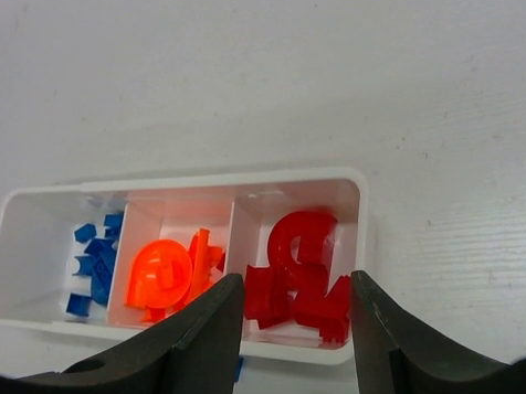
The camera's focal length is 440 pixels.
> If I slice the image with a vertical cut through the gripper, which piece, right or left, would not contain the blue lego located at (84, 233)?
Right.
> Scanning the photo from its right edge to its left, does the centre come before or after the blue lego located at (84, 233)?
Before.
